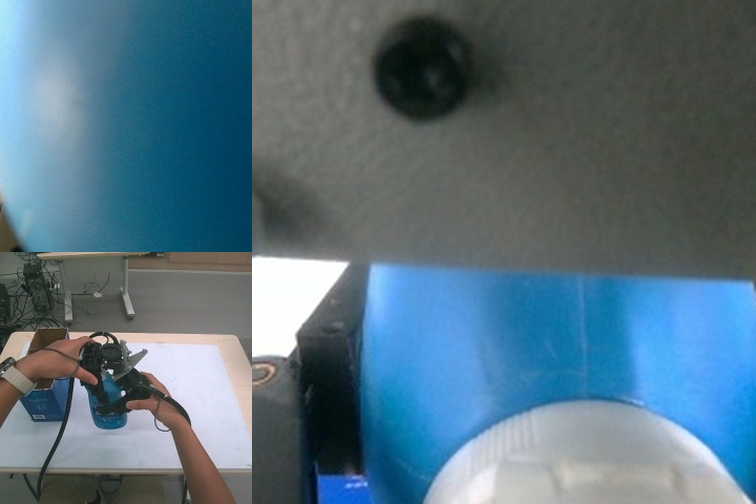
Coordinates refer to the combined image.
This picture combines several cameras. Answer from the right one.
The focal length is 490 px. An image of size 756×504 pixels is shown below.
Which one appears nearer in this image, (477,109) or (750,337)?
(477,109)

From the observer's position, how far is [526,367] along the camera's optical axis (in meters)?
0.063

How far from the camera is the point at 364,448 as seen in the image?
7.4cm

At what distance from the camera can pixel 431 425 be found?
0.213 feet

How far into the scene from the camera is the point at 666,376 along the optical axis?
0.211 feet

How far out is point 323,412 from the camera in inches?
2.96

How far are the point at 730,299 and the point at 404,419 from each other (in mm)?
48

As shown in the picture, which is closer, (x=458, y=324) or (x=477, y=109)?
(x=477, y=109)

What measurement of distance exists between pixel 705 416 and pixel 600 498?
0.93 inches

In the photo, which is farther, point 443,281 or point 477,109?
point 443,281

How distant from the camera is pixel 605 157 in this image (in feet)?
0.138

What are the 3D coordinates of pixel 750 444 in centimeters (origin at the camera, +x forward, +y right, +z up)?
(6.9, 3.4, -2.7)

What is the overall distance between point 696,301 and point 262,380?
62mm

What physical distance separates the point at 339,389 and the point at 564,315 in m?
0.037

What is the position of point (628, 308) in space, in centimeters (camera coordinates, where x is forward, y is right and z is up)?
(6.4, 1.6, -0.7)

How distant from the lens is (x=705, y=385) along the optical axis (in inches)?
2.60

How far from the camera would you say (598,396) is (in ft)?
0.205
